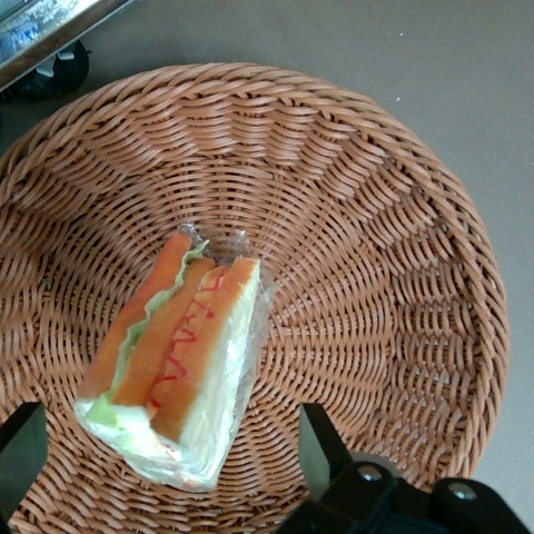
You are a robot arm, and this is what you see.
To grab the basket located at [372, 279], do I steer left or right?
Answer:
right
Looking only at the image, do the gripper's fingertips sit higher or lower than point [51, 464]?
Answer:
higher
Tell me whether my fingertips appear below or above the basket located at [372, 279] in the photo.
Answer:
below
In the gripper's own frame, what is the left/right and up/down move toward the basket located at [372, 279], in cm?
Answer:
right: 10.9 cm, then up: 3.3 cm
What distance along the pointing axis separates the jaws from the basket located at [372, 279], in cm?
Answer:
~9.6 cm
